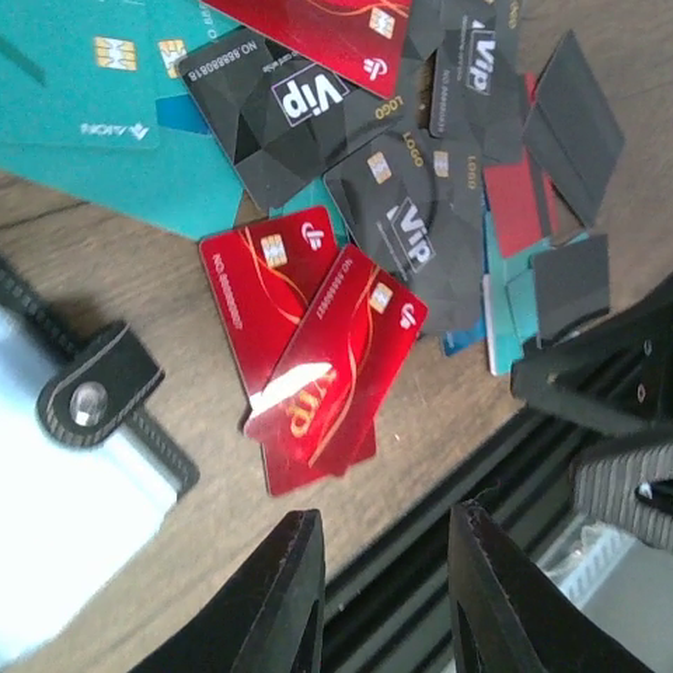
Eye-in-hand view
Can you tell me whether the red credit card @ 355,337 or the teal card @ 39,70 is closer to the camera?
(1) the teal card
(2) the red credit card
(1) the teal card
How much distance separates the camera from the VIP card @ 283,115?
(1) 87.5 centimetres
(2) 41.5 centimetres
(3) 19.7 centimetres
(3) 19.7 centimetres
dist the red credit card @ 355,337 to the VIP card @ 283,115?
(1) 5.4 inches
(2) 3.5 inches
(2) 3.5 inches
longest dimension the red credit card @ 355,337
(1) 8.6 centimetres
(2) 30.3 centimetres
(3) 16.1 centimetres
(1) 8.6 centimetres
